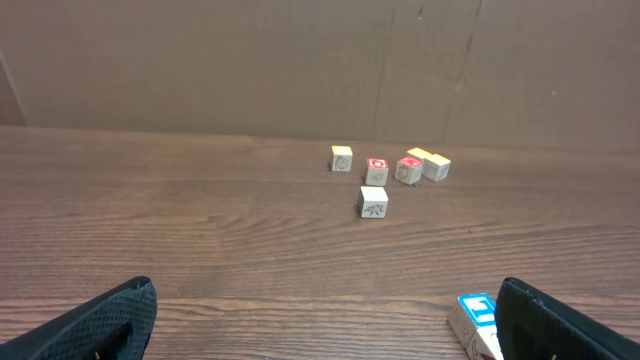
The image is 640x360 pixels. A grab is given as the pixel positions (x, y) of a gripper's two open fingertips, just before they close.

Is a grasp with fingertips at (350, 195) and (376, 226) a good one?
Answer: Yes

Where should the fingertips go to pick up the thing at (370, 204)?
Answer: [[350, 208], [390, 209]]

